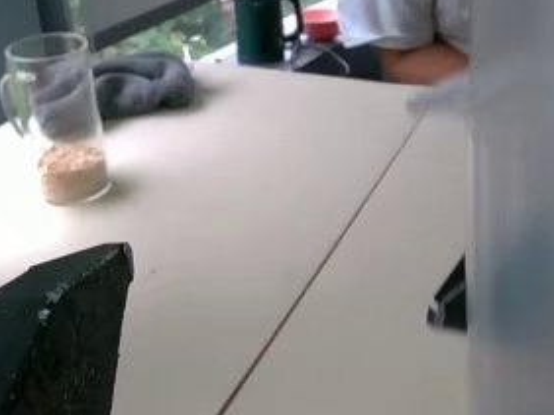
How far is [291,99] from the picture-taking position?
80.2 cm

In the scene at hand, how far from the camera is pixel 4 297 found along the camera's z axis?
7.8 cm

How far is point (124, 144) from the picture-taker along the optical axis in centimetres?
70.5

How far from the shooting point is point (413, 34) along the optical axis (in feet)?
3.382

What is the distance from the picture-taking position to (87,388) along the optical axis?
82 millimetres

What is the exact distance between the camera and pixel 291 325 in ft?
1.560

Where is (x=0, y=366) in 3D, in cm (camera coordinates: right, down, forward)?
(-2.4, 1.4, 6.7)

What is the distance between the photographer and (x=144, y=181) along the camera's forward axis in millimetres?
645

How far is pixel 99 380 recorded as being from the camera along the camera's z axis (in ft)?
0.290

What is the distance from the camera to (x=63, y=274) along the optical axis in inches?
3.35

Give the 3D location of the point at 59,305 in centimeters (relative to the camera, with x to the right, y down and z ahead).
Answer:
(-2.1, 1.0, 7.7)
